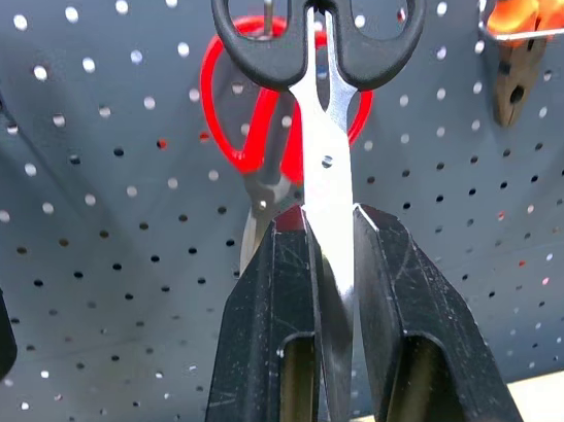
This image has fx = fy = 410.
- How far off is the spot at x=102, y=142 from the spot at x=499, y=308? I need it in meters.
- The distance is about 0.317 m.
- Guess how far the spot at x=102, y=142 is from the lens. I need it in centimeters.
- The spot at x=102, y=142 sits about 23.5 cm away.
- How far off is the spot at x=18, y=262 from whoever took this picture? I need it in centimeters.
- About 26.5 cm from the camera.
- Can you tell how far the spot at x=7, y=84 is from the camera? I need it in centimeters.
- Its depth is about 21.6 cm.
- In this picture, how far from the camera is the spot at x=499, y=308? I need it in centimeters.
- Approximately 32.5 cm.
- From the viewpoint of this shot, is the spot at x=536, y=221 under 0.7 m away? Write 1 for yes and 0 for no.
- 1
